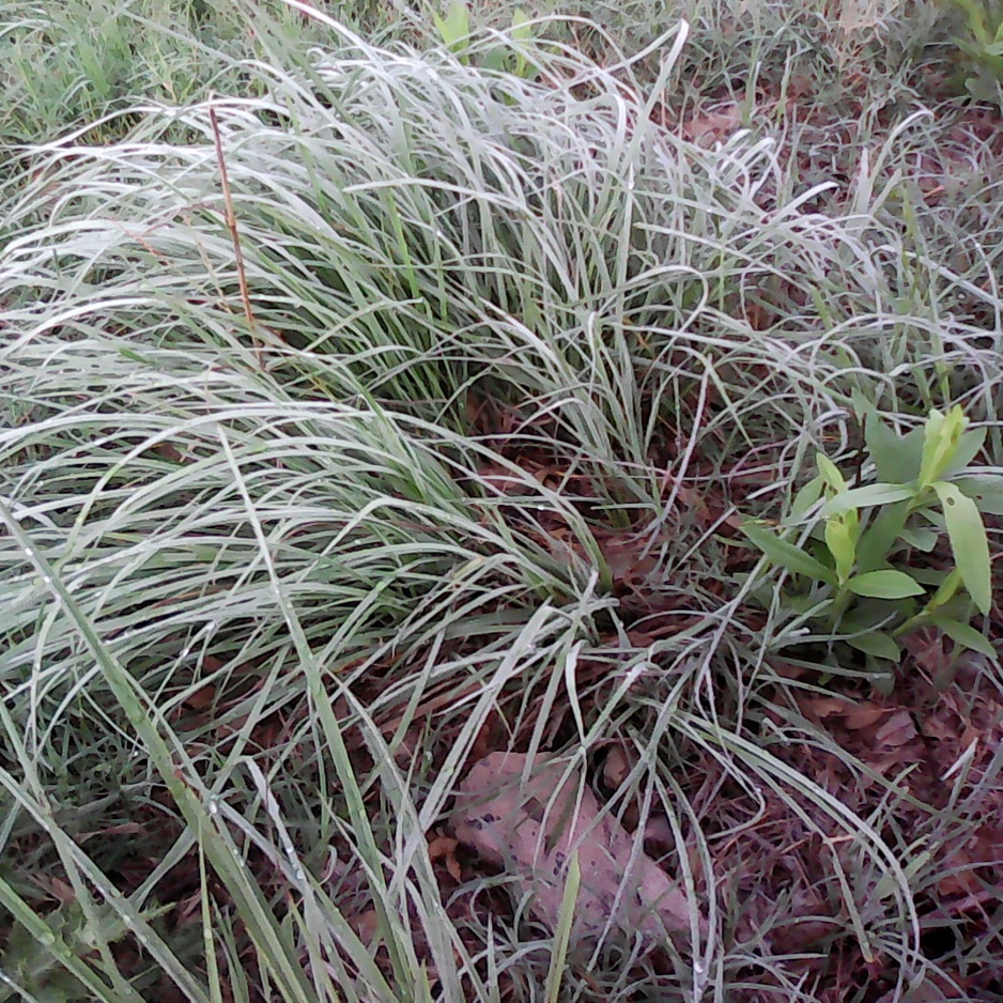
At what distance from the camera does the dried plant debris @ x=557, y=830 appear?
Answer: 698 mm
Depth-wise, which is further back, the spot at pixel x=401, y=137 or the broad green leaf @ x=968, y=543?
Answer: the spot at pixel x=401, y=137
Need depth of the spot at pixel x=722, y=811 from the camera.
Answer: 736 mm
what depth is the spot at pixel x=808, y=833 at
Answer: 708 mm
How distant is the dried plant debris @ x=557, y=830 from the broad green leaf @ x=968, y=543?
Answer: 279 mm
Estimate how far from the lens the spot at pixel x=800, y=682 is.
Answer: 749 mm
